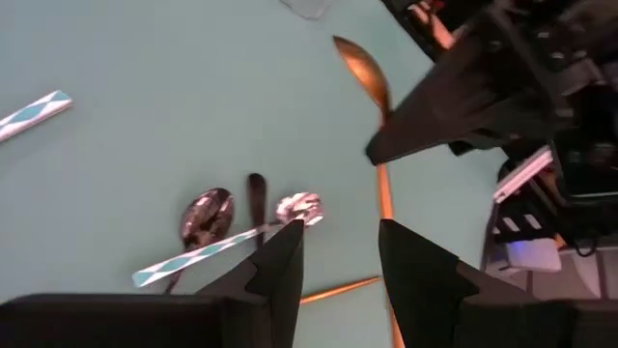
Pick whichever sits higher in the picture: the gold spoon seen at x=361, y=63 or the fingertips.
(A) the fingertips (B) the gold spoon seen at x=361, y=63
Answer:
(B) the gold spoon seen at x=361, y=63
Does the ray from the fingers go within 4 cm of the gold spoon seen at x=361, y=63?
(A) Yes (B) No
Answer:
(B) No
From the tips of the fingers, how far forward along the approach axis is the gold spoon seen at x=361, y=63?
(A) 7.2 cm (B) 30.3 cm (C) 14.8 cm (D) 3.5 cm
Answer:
(A) 7.2 cm
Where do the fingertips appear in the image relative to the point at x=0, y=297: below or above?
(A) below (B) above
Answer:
(B) above
